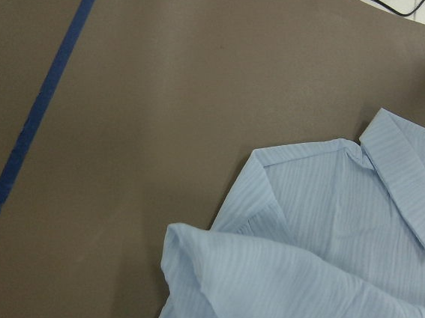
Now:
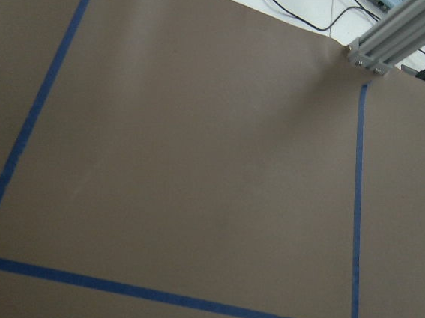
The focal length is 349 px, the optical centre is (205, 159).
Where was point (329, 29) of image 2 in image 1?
[413, 14]
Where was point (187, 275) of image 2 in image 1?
out of view
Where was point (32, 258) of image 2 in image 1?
out of view
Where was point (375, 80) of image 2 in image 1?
out of view
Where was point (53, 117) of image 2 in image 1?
[51, 146]
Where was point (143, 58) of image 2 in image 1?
[179, 59]
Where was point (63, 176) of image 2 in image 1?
[62, 234]
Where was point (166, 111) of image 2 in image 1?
[210, 136]
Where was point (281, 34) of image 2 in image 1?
[367, 23]
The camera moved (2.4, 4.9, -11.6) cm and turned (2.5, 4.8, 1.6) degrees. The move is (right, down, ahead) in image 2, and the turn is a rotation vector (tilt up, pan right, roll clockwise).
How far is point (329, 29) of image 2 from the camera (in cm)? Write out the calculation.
Same point in image 1: (413, 14)
Lens distortion: small
With the camera's turn undone = (413, 14) rotated by (-2.5, -4.8, -1.6) degrees = (369, 32)
Shift in x = 369 − 329 = 40 px
Pixels from centre = 369 − 205 = 164 px
Depth = (focal length × move right − pixels from centre × move ahead) ÷ shift = (349 × 2.4 − 164 × (-11.6)) ÷ 40 = (837.6 − (-1902.4)) ÷ 40 = 2740 ÷ 40 = 68.5 cm
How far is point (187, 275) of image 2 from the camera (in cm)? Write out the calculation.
Same point in image 1: out of view, so can't triangulate
Depth by eye ≈ 35.1 cm
